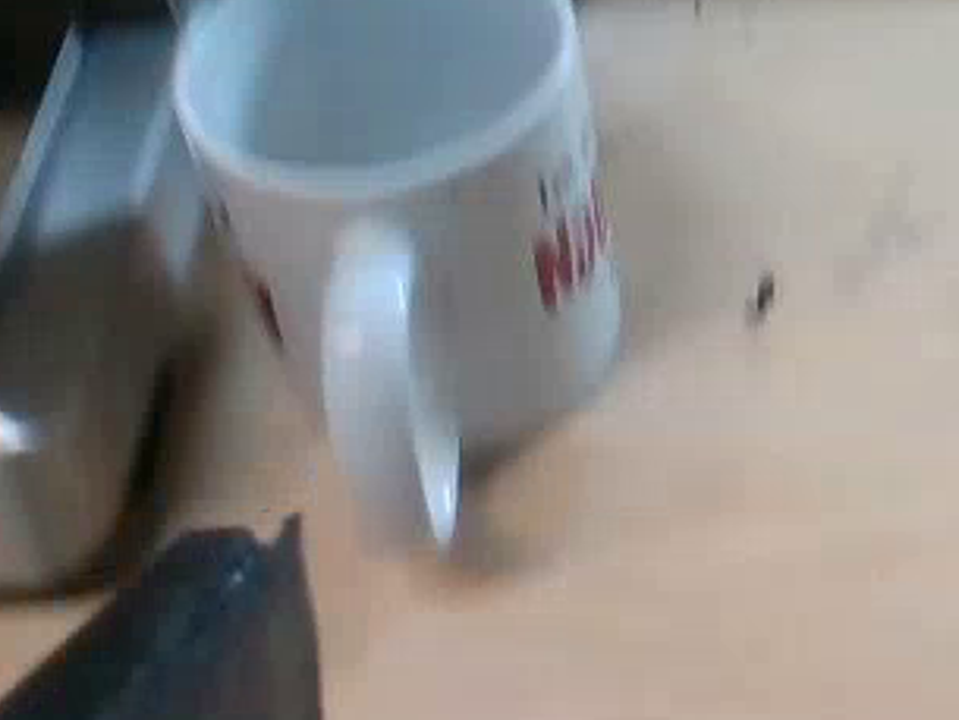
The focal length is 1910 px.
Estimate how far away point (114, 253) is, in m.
0.410
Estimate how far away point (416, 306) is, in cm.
36.5
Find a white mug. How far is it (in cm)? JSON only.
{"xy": [378, 83], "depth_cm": 43.5}
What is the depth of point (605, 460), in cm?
42.5
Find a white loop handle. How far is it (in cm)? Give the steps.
Position in the image: (400, 451)
Endpoints: (347, 235), (418, 541)
Span in the image = sqrt((418 - 347)^2 + (541 - 235)^2) = 314 px
Real span: about 6.1 cm
Distance from the camera = focal length * real span / span in the image = 1910 * 6.1 / 314 = 37.1 cm
